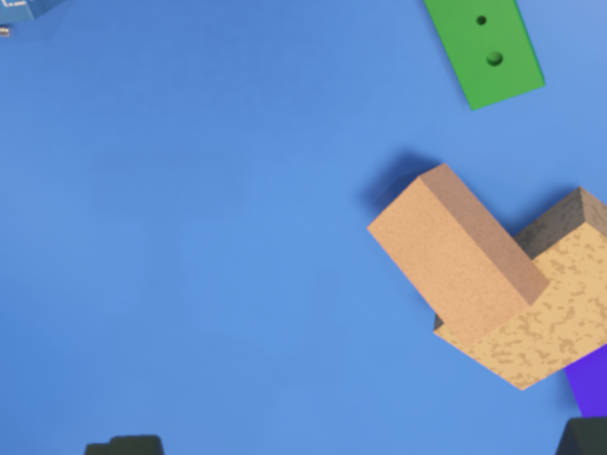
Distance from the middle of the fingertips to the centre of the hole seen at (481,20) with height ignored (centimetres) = 1.4 centimeters
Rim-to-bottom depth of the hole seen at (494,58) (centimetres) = 0.6 centimeters
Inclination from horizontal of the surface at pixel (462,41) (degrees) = 0°
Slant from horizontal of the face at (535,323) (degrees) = 0°
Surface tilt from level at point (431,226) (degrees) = 28°
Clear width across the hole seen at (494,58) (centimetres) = 0.7 centimeters
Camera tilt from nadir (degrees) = 42°
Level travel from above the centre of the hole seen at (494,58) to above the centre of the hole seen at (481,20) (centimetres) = 1.8 centimeters
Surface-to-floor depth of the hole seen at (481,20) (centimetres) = 0.7 centimeters
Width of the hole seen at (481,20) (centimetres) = 0.4 centimeters
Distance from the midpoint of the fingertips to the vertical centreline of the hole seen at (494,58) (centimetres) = 2.6 centimeters
